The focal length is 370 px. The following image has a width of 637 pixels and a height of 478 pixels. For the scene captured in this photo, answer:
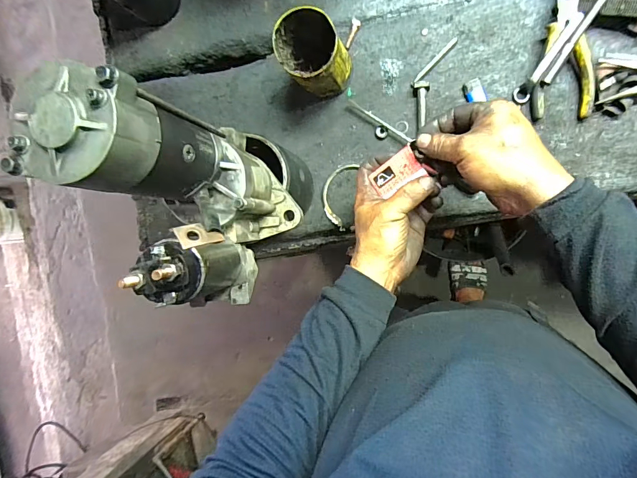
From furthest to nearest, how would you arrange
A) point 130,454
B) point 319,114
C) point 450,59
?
point 130,454 > point 319,114 > point 450,59

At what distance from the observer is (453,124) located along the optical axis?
1.160 feet

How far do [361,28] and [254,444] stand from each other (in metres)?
0.510

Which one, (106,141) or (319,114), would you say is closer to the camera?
(106,141)

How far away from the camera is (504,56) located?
459mm

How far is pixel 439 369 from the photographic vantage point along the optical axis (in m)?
0.274

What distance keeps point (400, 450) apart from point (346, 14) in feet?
1.699

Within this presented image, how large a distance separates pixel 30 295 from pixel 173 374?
1.015 m

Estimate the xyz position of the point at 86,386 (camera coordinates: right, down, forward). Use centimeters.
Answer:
(-96.1, 61.9, 164.8)

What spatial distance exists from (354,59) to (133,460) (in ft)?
3.964

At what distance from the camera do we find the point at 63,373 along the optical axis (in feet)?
5.362

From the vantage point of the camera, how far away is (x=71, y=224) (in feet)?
5.540

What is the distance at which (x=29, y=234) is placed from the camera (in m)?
1.907

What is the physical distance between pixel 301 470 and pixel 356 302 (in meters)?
0.154

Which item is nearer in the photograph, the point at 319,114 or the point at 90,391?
the point at 319,114

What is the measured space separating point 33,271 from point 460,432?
2.189 m

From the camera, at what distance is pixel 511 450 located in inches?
8.58

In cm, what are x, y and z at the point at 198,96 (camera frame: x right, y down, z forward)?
(-17.3, -21.0, 56.3)

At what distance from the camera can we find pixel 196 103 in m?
0.563

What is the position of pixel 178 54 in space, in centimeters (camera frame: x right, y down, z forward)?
(-20.1, -27.0, 56.3)

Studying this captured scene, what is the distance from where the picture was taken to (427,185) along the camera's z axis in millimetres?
365

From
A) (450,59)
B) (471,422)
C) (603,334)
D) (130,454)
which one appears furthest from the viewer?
(130,454)

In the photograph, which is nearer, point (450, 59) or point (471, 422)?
point (471, 422)
